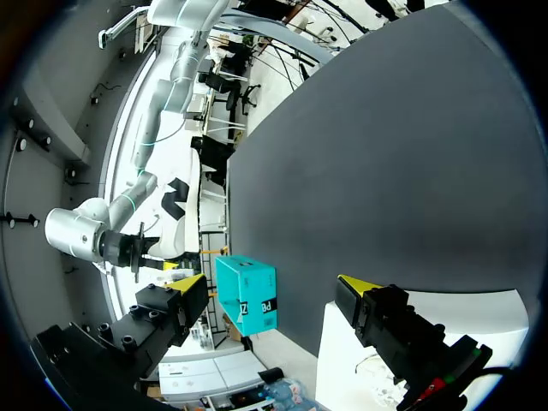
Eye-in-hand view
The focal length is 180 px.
Question: So how far away from us is the point at 286,58 in this picture? (Unit: m) Format: JSON
Answer: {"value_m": 2.03}

Question: Is the point at 367,332 less than 0.04 metres out from the lens? Format: JSON
Answer: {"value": false}

Question: Give the depth of the point at 282,73 relative to the camera. (Unit: m) Format: JSON
Answer: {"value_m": 2.09}

Question: Quick one: depth of the point at 257,113? (Unit: m) Format: JSON
Answer: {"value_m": 2.73}

Question: Let me know whether the point at 344,62 is farther from the camera than 0.88 metres. Format: JSON
Answer: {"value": false}

Question: For my depth test, please say which of the point at 267,97 and the point at 290,150 is the farther object. Format: JSON
Answer: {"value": "point at 267,97"}

